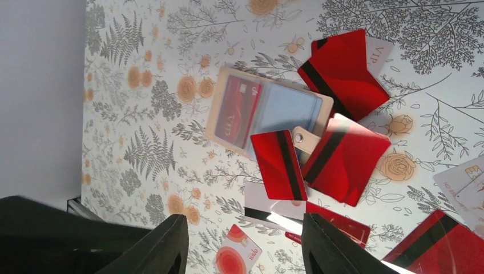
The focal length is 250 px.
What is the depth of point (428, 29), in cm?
21.1
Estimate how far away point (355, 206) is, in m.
0.252
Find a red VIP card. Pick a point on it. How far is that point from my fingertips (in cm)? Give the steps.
Where the fingertips would meet: pixel (248, 226), depth ≈ 9.5 cm
Red VIP card: pixel (242, 88), depth ≈ 31.3 cm
Forward = object depth − fingertip depth = 31.3 − 9.5 = 21.8 cm
Right of the fingertips ≈ -0.2 cm
Down from the fingertips ≈ -9.8 cm
Straight-line distance = √(forward² + right² + down²) = √(21.8² + (-0.2)² + (-9.8)²) = 23.9 cm
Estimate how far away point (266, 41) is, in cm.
30.0
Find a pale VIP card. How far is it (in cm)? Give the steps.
Location: (378, 47)
Opposite edges: (371, 73), (380, 39)
Apparent span = √((380 − 371)² + (73 − 39)²) = 35 px
Actual span ≈ 3.2 cm
Depth = focal length × actual span ÷ apparent span = 250 × 3.2 ÷ 35 = 22.9 cm
